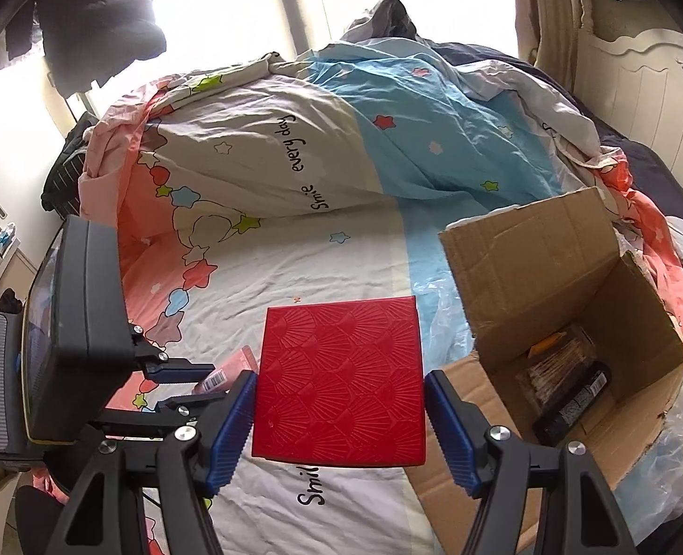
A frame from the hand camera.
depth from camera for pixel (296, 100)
The camera is 45.8 centimetres from pixel (296, 100).

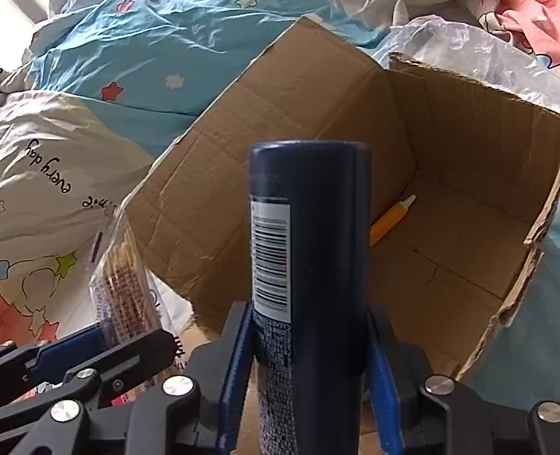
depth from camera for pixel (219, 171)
The camera is 26.9 centimetres from pixel (219, 171).

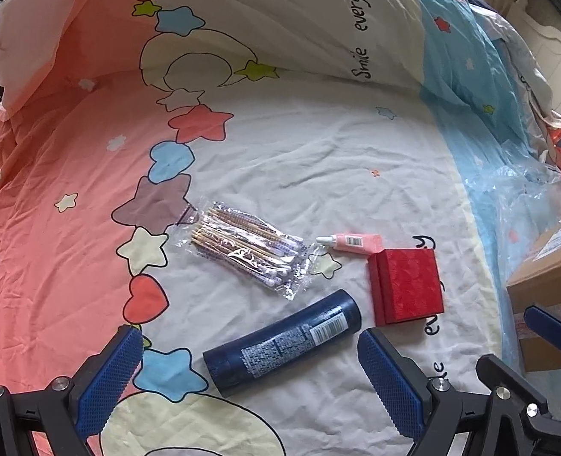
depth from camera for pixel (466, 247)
The camera is 29.2 centimetres from pixel (466, 247).

